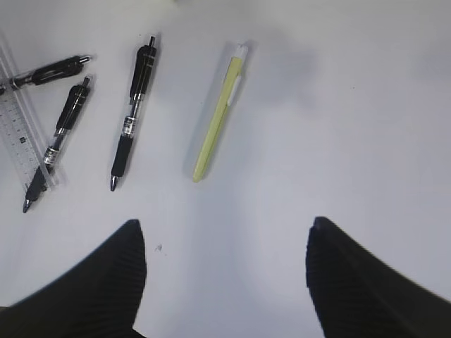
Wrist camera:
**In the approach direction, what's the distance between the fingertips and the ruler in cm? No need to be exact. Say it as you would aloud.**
twenty-two centimetres

